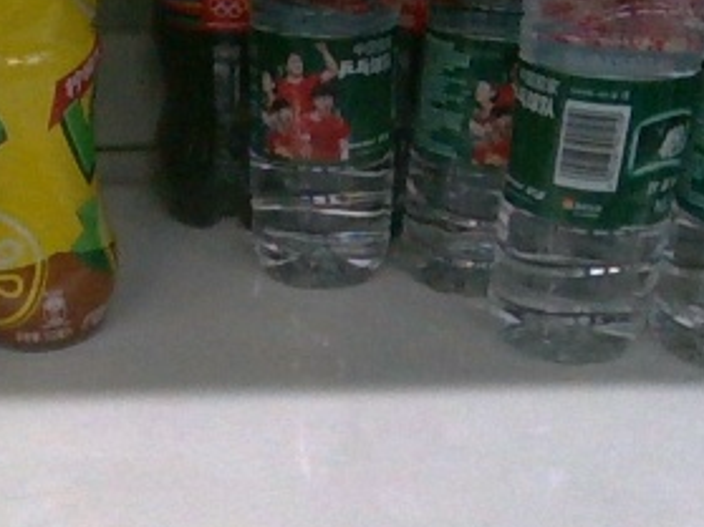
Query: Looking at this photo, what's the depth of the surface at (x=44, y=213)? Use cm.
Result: 37.4 centimetres
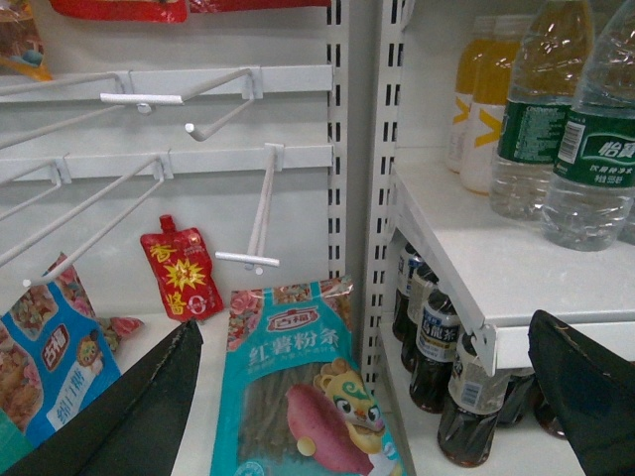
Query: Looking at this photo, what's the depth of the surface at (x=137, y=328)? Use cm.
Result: 62.2 centimetres
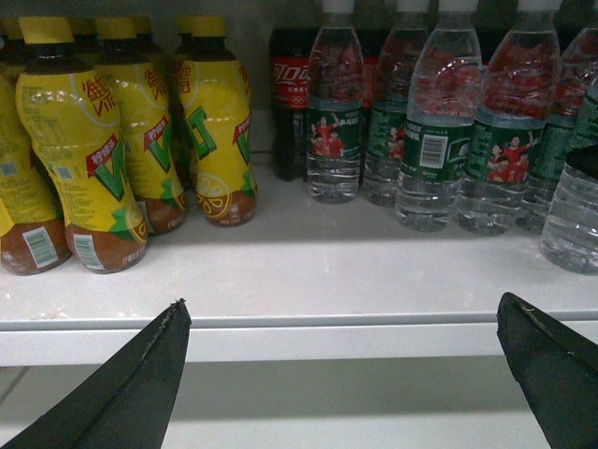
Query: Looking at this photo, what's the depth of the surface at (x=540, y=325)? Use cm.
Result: 8.4 centimetres
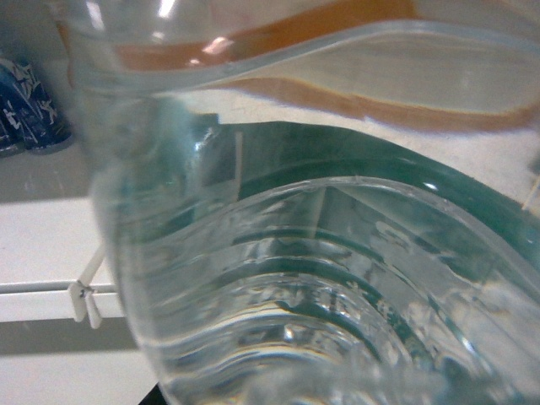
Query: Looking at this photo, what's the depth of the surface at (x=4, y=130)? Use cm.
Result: 49.7 centimetres
